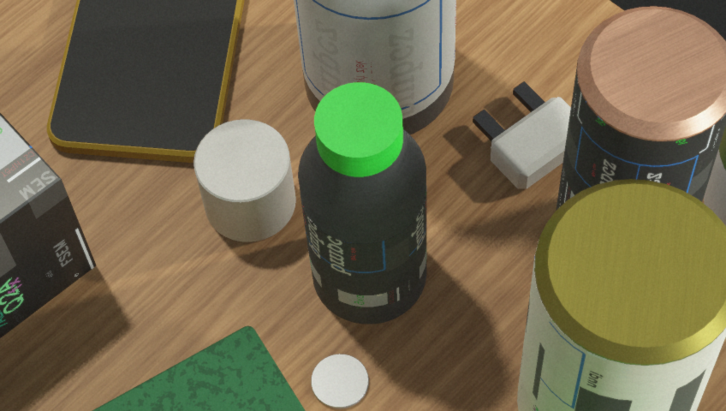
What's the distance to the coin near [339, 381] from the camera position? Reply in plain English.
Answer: Relative to the camera, the coin near [339, 381] sits at a depth of 62.3 cm.
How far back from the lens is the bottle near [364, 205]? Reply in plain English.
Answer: The distance from the camera to the bottle near [364, 205] is 55.9 cm.
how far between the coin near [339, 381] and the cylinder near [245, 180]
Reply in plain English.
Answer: Measured in 3D, the distance from the coin near [339, 381] to the cylinder near [245, 180] is 8.7 cm.
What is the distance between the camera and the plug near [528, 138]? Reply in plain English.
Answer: The distance from the camera to the plug near [528, 138] is 65.7 cm.
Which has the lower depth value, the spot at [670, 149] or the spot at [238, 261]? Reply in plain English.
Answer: Between the spot at [670, 149] and the spot at [238, 261], the lens is nearest to the spot at [670, 149].
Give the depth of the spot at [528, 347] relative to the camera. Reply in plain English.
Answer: Measured from the camera, the spot at [528, 347] is 55.3 cm away.
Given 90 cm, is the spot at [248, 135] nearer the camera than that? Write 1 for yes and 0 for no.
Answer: 1
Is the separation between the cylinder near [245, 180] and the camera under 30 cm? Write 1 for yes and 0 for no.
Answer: 0
